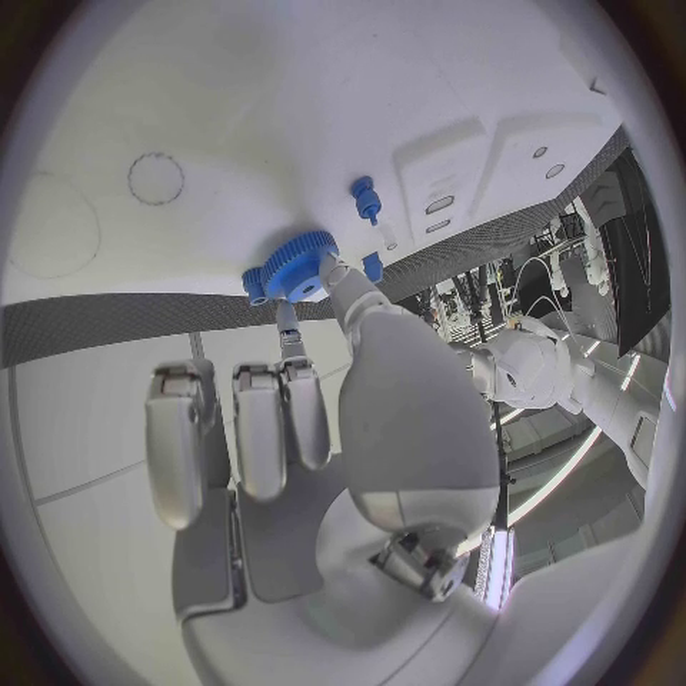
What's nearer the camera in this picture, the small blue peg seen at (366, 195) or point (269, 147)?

Point (269, 147) sits closer.

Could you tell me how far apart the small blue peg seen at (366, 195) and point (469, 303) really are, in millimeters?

Roughly 735 millimeters.

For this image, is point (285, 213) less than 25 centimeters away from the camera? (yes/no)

yes

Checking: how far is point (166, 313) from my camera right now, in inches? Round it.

6 inches, roughly.

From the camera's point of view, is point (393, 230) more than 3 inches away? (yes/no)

yes

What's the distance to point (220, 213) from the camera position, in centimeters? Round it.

8 centimeters from the camera.

